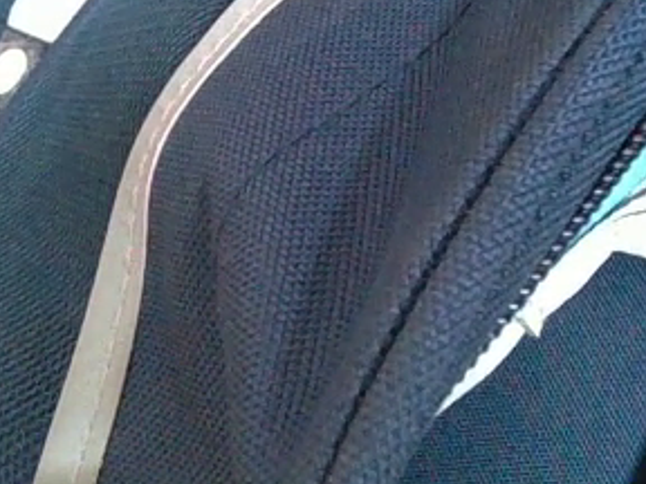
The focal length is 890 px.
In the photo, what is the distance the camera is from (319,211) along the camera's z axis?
95 mm

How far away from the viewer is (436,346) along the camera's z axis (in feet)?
0.236

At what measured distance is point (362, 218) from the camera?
0.303 feet

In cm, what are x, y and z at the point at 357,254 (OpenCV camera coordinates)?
(0.3, 0.1, 9.1)

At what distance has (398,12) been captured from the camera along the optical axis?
10.6 centimetres

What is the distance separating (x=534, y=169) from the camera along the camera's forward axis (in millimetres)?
75

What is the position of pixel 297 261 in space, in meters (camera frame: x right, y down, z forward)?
(-0.003, 0.002, 0.094)

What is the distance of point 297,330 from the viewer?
89 mm

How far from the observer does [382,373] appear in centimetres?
7.1

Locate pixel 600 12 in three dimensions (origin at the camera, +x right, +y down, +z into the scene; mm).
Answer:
(25, -21, 81)

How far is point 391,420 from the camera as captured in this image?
0.070 m

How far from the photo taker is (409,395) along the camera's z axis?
0.232 feet
